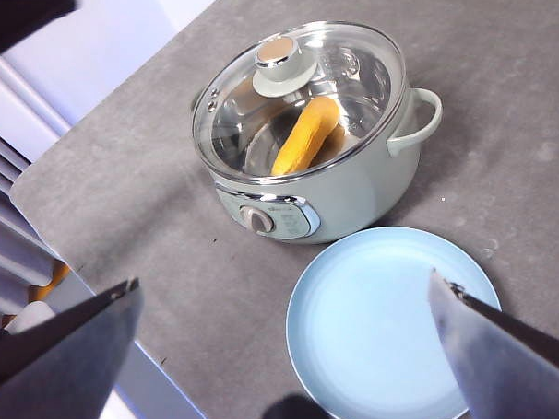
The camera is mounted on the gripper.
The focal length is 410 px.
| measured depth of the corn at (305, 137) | 48.5 centimetres |
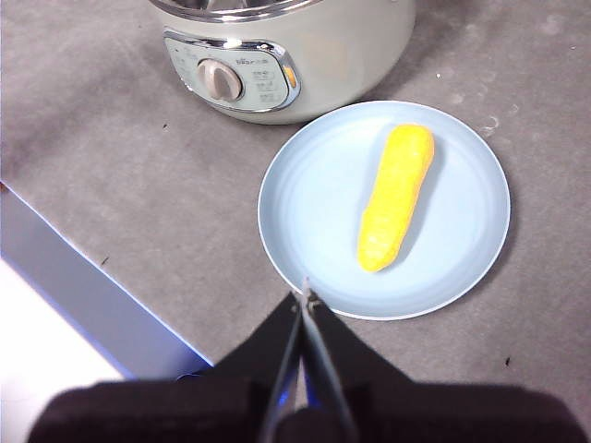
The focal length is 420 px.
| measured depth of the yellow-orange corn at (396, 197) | 32.8 centimetres |
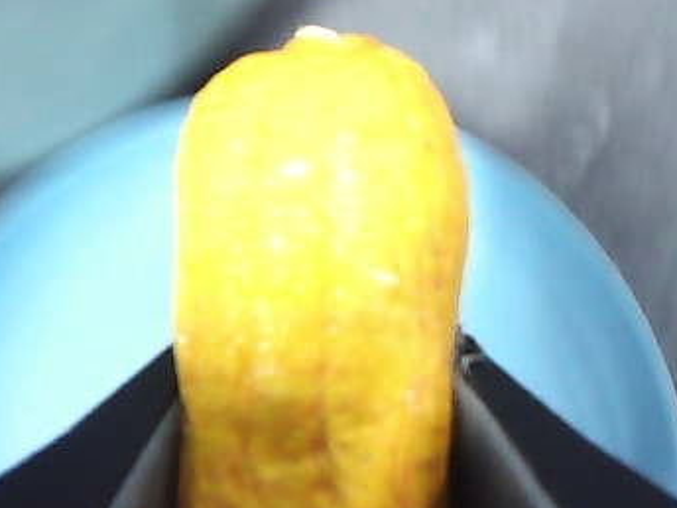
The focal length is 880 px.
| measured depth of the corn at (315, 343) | 9.5 centimetres |
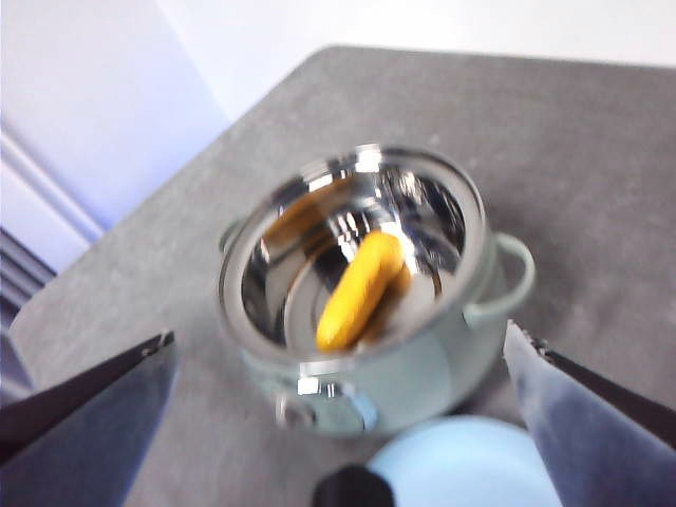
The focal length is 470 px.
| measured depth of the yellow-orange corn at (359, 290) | 43.2 centimetres |
